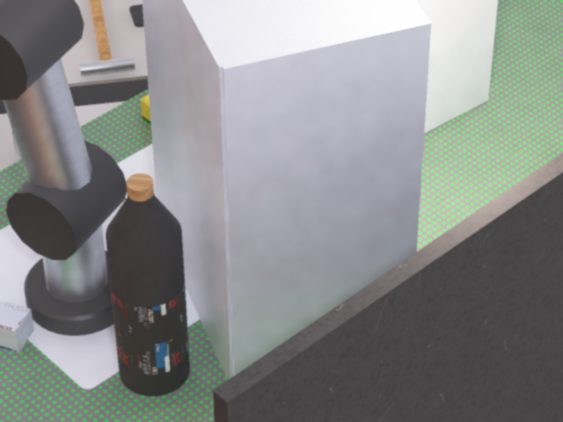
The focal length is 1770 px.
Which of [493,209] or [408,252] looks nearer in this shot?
[493,209]

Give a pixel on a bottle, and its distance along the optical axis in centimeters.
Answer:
(148, 292), 203.1 centimeters

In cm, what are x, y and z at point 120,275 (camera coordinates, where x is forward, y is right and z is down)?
(202.5, -18.5, 7.4)

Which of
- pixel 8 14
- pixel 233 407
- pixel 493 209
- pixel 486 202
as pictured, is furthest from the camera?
pixel 486 202

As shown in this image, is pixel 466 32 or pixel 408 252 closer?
pixel 408 252

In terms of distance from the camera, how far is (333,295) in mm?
2112

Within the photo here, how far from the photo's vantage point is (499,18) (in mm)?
2720

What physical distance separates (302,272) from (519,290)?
0.293 m

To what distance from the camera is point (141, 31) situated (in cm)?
368.6

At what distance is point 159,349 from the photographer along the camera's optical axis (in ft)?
6.883

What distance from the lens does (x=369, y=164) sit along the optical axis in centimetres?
198.9

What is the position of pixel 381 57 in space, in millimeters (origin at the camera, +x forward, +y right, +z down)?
(1890, 107, -164)

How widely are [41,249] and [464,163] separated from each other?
644 mm

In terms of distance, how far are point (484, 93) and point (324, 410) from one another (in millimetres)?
943

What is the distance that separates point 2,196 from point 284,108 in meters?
0.664

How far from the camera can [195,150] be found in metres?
2.034

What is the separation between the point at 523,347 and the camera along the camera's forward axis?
6.449 feet

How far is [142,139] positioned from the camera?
2511 millimetres
